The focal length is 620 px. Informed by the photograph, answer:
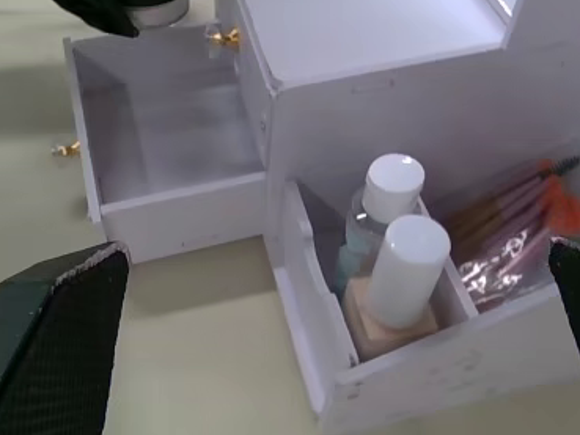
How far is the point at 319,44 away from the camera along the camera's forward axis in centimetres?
28.5

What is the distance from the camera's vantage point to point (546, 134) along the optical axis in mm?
339

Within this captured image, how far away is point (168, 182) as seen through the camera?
1.187 ft

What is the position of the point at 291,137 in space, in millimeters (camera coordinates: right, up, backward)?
(1, 37, -289)

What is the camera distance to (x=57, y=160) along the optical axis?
0.387 metres

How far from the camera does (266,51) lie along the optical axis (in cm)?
28.1

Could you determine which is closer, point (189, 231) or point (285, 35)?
point (285, 35)

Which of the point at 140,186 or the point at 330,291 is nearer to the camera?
the point at 330,291

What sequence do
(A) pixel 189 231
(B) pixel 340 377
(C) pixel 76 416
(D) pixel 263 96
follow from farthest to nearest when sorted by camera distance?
(A) pixel 189 231 → (D) pixel 263 96 → (B) pixel 340 377 → (C) pixel 76 416

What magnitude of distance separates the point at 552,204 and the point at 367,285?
0.449 feet

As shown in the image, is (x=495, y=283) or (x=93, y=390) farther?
(x=495, y=283)

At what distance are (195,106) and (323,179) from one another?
0.125m

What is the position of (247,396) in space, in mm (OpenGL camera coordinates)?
(-21, -88, -307)

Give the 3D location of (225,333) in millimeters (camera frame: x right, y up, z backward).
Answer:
(-33, -60, -326)

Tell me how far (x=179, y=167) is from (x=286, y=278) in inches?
3.78

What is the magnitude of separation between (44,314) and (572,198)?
1.061ft

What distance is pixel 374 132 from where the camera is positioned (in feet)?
0.986

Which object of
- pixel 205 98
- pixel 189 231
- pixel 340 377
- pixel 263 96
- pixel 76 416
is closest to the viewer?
pixel 76 416

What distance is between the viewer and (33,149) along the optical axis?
1.285 feet

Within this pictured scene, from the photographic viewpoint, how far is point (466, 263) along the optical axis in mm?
332

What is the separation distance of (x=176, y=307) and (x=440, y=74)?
17.9 centimetres

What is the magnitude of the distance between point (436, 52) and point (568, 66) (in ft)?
0.241

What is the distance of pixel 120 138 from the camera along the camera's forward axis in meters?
0.381
